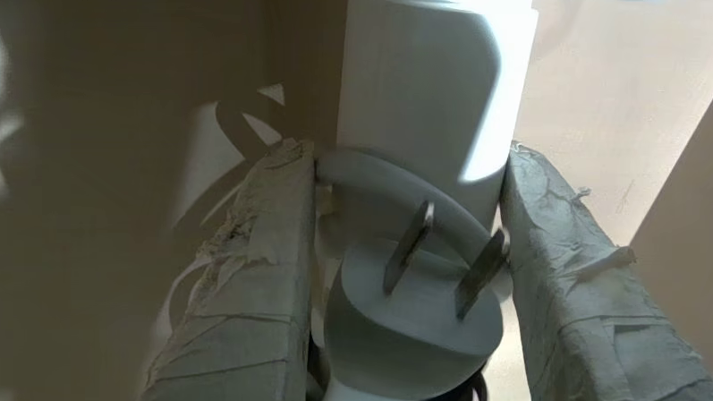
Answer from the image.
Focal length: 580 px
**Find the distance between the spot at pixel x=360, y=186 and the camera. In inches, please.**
~4.7 in

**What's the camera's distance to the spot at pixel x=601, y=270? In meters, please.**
~0.101 m

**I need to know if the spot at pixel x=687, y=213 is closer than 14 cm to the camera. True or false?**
False

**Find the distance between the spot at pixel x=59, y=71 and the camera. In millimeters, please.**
~131 mm

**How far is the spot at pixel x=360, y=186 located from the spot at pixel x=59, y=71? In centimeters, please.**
~7.5 cm

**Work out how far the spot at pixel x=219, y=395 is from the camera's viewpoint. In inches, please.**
~3.0 in

